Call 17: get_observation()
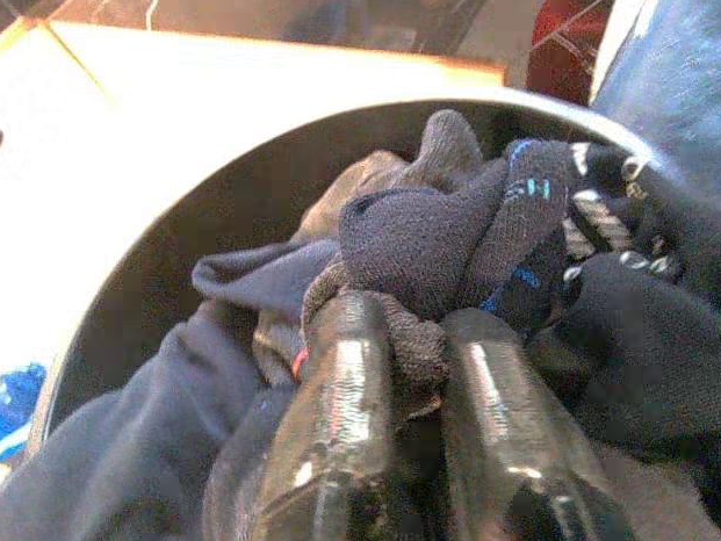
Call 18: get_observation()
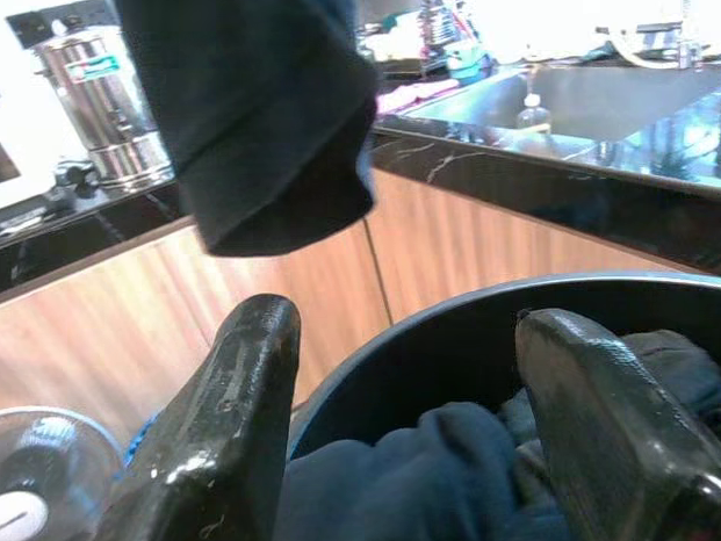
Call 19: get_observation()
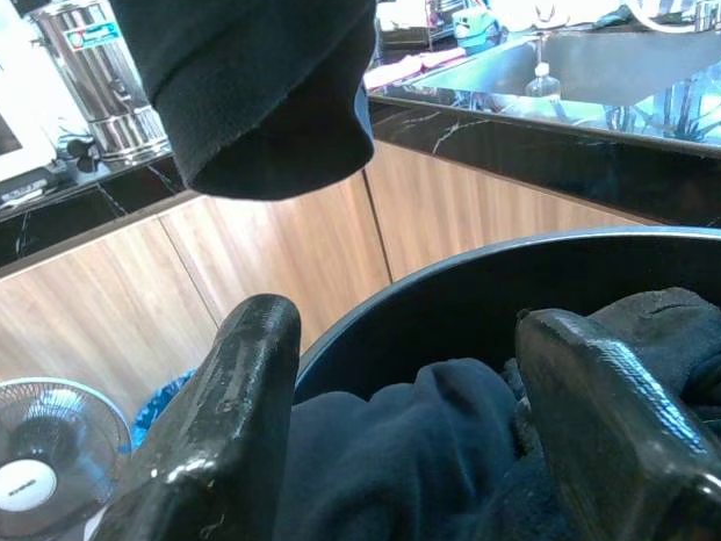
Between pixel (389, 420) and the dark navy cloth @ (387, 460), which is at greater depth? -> Pixel (389, 420).
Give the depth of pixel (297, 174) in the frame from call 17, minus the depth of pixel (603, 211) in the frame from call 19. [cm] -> -31.7 cm.
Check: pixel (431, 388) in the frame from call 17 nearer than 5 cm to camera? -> No.
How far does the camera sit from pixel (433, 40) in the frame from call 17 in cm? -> Approx. 51.2 cm.
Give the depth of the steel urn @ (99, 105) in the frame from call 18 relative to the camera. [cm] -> Approx. 95.4 cm.
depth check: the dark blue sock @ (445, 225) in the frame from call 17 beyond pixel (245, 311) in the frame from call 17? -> No.
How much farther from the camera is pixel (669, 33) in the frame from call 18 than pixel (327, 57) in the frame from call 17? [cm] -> 29.3 cm.
